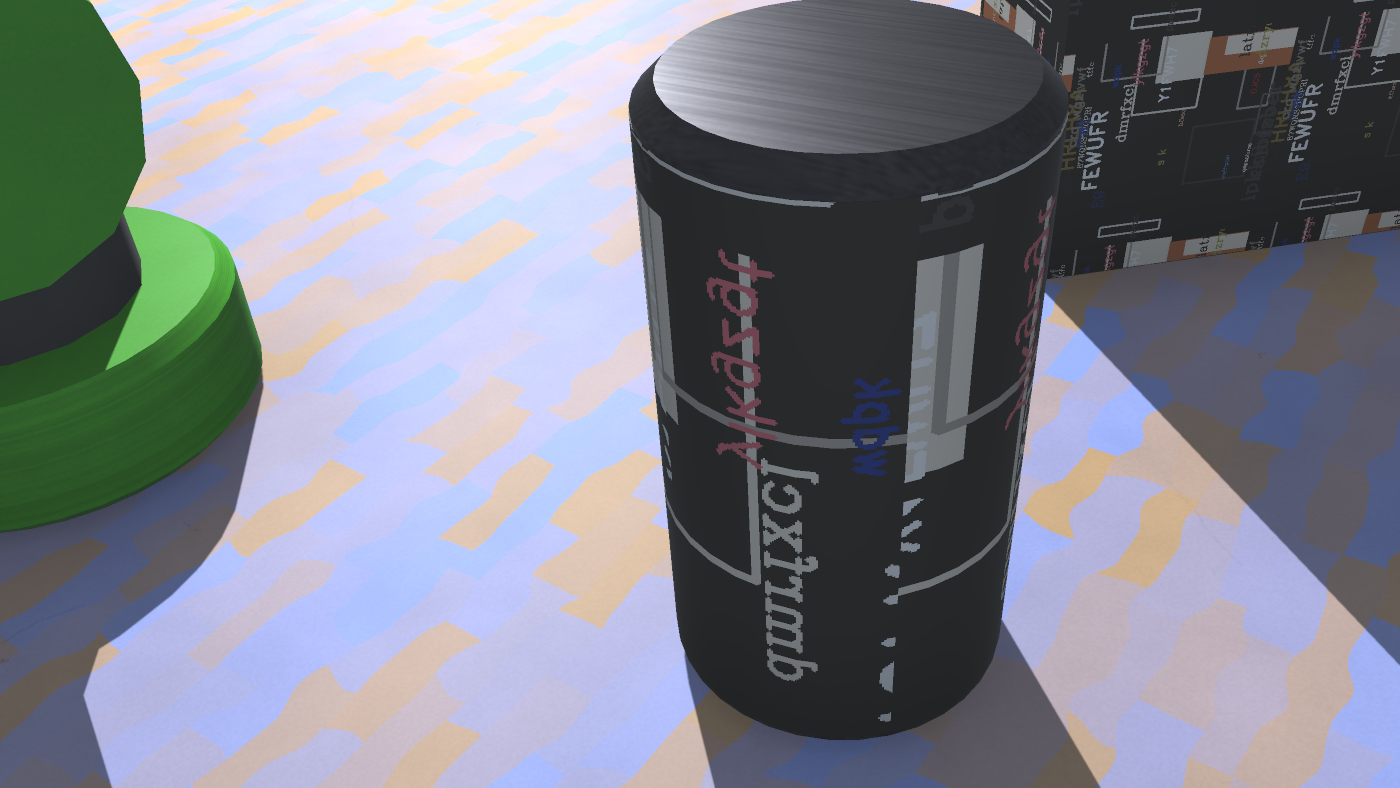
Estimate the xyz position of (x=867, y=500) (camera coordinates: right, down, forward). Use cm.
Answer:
(2.6, 1.7, 19.7)

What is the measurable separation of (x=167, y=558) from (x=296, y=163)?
202 millimetres

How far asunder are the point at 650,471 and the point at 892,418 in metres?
0.12

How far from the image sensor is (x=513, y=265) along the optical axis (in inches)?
15.14

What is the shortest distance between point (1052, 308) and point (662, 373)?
17.8cm

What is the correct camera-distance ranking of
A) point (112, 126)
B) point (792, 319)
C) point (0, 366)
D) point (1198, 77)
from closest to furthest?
1. point (792, 319)
2. point (112, 126)
3. point (0, 366)
4. point (1198, 77)

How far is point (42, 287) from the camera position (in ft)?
0.91

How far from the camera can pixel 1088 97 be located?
0.33 meters

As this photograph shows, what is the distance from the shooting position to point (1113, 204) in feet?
1.15

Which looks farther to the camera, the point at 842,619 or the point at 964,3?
the point at 964,3

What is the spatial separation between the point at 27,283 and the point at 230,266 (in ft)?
0.20

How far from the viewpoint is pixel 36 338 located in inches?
11.56

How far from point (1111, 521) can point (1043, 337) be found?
0.07 meters

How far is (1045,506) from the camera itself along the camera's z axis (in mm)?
287

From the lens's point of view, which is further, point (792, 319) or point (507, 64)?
point (507, 64)

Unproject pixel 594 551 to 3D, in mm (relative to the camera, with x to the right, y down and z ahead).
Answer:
(-24, 36, 283)

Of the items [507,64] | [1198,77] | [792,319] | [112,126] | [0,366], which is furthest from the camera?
[507,64]

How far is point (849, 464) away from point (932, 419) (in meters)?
0.01

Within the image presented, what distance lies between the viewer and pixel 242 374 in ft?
1.07

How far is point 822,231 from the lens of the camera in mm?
169

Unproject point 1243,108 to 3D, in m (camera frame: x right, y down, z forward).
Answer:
(0.147, -0.077, 0.338)

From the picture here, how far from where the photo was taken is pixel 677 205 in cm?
17.9

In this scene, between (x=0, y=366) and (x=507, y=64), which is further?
(x=507, y=64)
